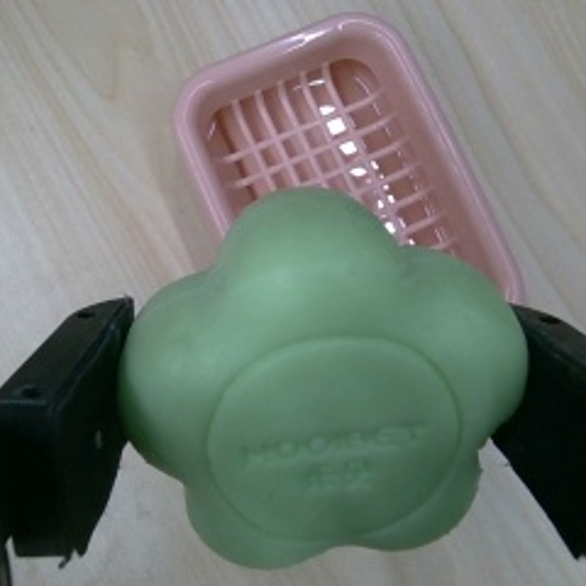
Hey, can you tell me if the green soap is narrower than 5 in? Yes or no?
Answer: yes
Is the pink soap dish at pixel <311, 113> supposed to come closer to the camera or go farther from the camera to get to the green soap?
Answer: closer
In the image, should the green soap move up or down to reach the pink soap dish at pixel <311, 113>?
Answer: up
